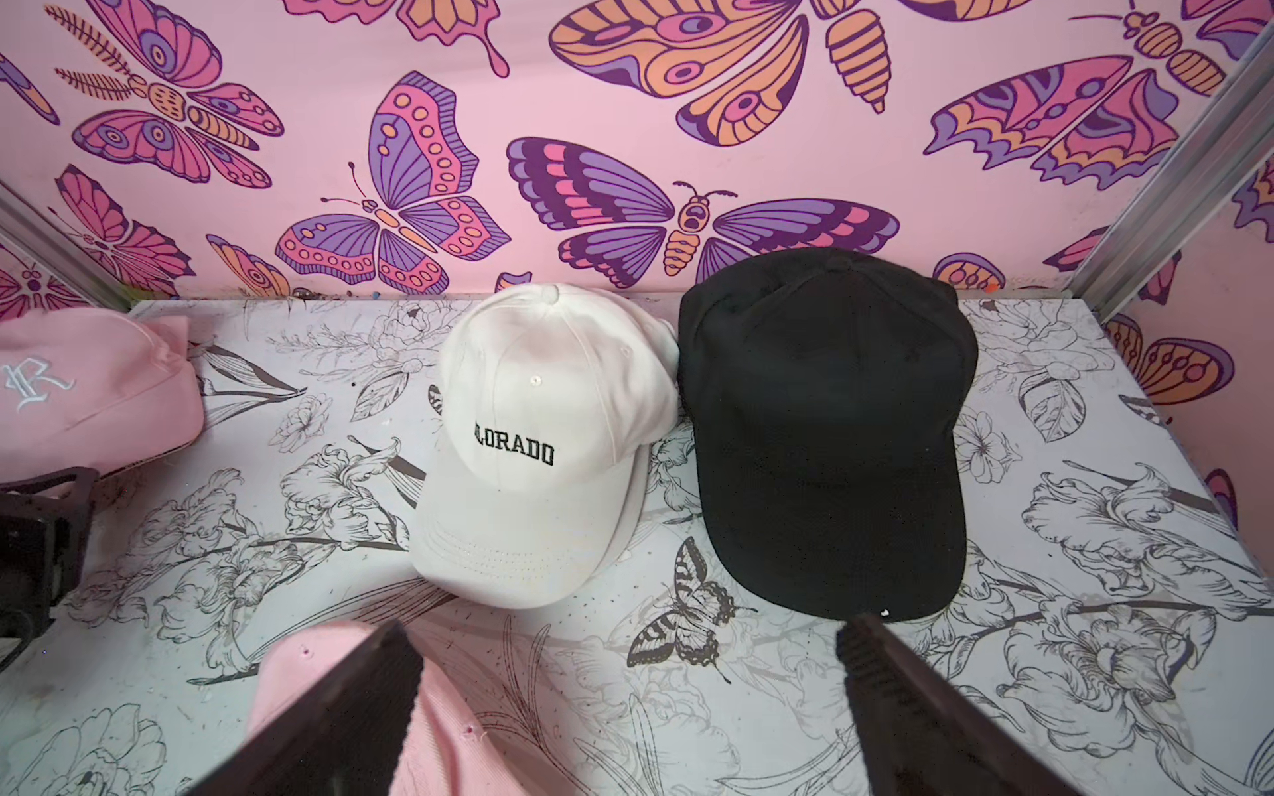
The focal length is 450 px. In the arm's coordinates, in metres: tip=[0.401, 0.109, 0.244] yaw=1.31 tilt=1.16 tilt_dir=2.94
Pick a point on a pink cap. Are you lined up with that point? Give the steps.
Pink cap: at (448, 764)
Where the gripper would land, going straight down: (677, 739)
Offset right in the image: about -0.117 m
Offset up in the image: about -0.014 m
Image right, in the arm's axes = (cos(yaw), sin(yaw)) = (cos(1.31), sin(1.31)) = (0.258, 0.966)
Image up, in the arm's axes = (-sin(yaw), cos(yaw)) = (-0.966, 0.258)
Move = offset right * image right + offset up * image up = -0.117 * (0.258, 0.966) + (-0.014) * (-0.966, 0.258) = (-0.017, -0.117) m
New position = tip + move = (0.401, 0.109) + (-0.017, -0.117) = (0.384, -0.008) m
Length of the move = sqrt((-0.017)^2 + (-0.117)^2) = 0.118 m
Lined up (within 0.02 m)? 0.118 >= 0.02, so no
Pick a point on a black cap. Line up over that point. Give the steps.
Black cap: at (829, 346)
Where the gripper would land, going straight down: (677, 739)
Offset right in the image: about 0.105 m
Offset up in the image: about 0.168 m
Image right, in the arm's axes = (cos(yaw), sin(yaw)) = (cos(1.31), sin(1.31)) = (0.258, 0.966)
Image up, in the arm's axes = (-sin(yaw), cos(yaw)) = (-0.966, 0.258)
Move = offset right * image right + offset up * image up = 0.105 * (0.258, 0.966) + 0.168 * (-0.966, 0.258) = (-0.135, 0.145) m
New position = tip + move = (0.401, 0.109) + (-0.135, 0.145) = (0.266, 0.254) m
Length of the move = sqrt((-0.135)^2 + 0.145^2) = 0.198 m
Lined up already (within 0.02 m)? 0.198 >= 0.02, so no
